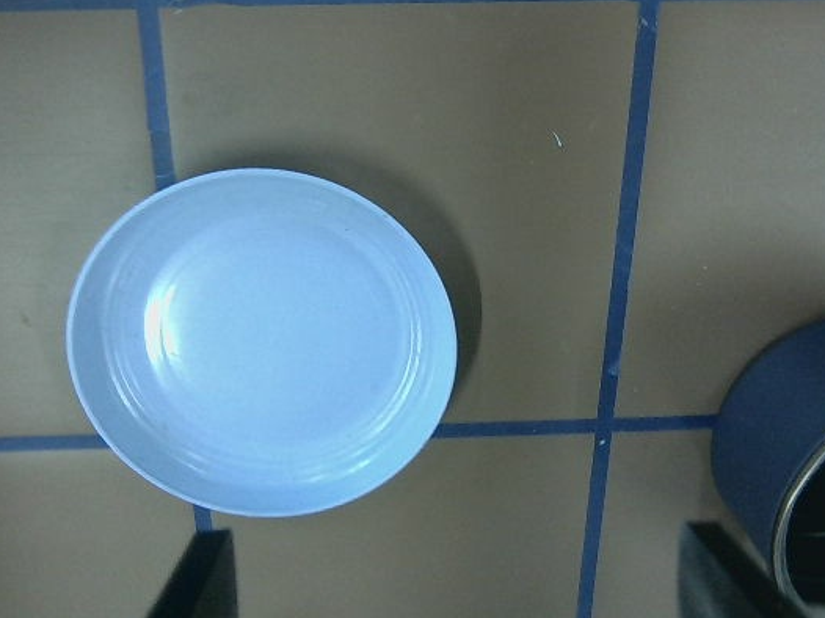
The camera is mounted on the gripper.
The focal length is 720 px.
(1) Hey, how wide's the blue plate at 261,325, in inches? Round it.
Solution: 8 in
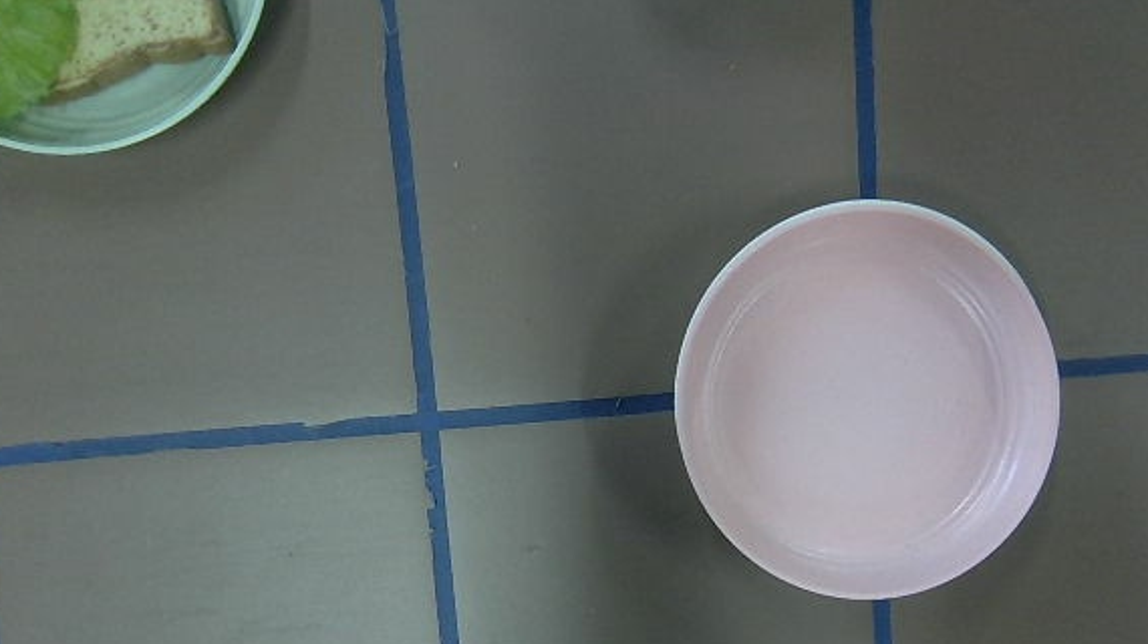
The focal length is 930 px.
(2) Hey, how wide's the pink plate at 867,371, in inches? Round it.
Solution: 8 in
